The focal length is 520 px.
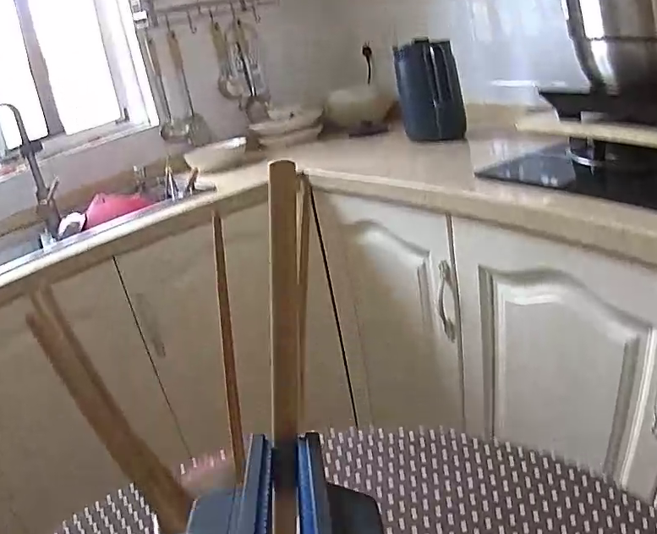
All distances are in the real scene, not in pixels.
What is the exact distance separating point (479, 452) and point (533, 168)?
544 millimetres

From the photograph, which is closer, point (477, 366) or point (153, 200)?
point (477, 366)

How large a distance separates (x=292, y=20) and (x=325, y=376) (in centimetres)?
114.9

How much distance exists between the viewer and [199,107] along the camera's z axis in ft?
5.018

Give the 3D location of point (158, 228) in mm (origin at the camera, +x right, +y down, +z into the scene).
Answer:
(-323, -78, 963)

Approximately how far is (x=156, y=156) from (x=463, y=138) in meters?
0.872

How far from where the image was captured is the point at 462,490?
14.00 inches

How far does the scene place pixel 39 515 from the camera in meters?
0.914

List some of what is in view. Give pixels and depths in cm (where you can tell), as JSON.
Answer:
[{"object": "dark kettle", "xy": [428, 89], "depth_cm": 109.0}, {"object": "upright chopstick", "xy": [281, 304]}]

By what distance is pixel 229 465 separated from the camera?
10.87 inches

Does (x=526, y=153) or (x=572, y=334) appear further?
(x=526, y=153)

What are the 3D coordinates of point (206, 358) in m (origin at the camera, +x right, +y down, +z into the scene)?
(-0.257, 0.192, 1.074)

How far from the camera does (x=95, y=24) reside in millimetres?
1385

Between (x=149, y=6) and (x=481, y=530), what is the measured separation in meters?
1.555

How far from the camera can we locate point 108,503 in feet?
1.299

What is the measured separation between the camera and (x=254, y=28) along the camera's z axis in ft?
5.093

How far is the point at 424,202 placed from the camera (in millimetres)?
819

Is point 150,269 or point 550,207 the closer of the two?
point 550,207
